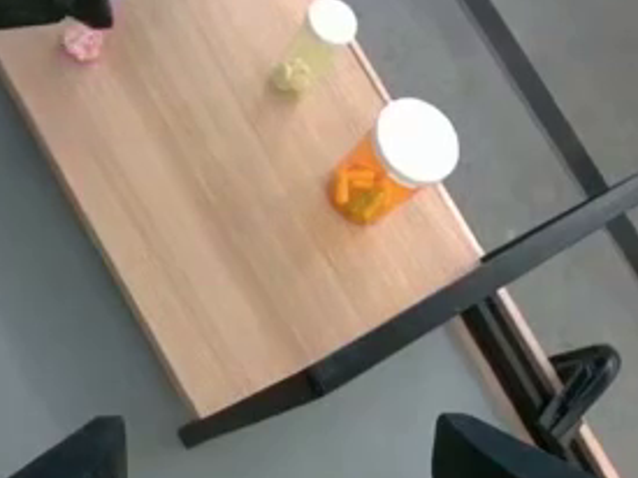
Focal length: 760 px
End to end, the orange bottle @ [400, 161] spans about 7.0 cm.
